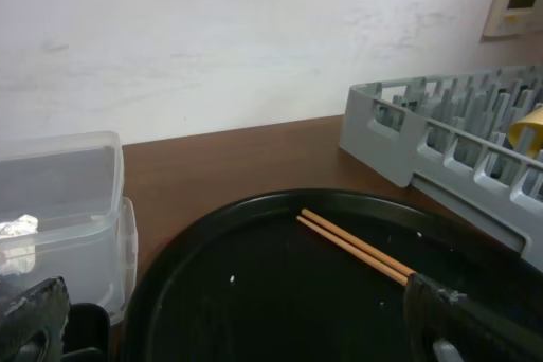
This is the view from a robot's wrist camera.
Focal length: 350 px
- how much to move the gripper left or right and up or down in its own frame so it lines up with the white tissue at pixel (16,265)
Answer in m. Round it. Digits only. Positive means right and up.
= -0.15, -0.09
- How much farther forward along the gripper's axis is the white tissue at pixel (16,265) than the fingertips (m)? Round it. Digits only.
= 0.11
